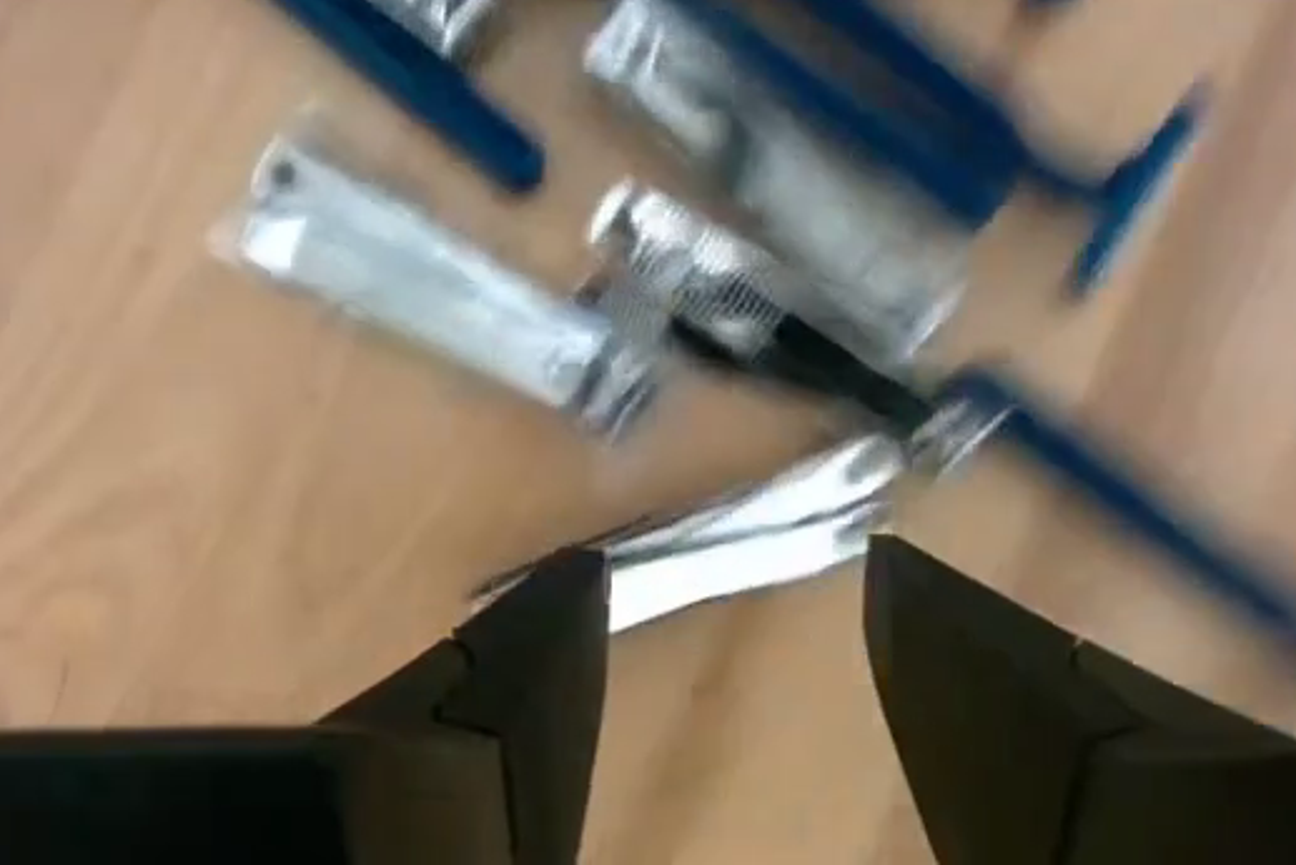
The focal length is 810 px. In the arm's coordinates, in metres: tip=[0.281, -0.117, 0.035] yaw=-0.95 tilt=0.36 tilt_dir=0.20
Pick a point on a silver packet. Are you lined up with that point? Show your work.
Silver packet: pixel (755, 527)
Where the gripper would land: (683, 522)
Offset right in the picture: about 0.013 m
Offset up in the picture: about -0.002 m
Picture right, in the arm's axes = (cos(yaw), sin(yaw)) = (cos(-0.95), sin(-0.95)) = (0.582, -0.813)
Picture up, in the arm's axes = (-sin(yaw), cos(yaw)) = (0.813, 0.582)
Move = offset right * picture right + offset up * picture up = 0.013 * (0.582, -0.813) + (-0.002) * (0.813, 0.582) = (0.006, -0.012) m
Goal = tip + move = (0.281, -0.117) + (0.006, -0.012) = (0.287, -0.129) m
Distance to move = sqrt(0.006^2 + (-0.012)^2) = 0.013 m
Lined up (within 0.02 m)? 0.013 < 0.02, so yes
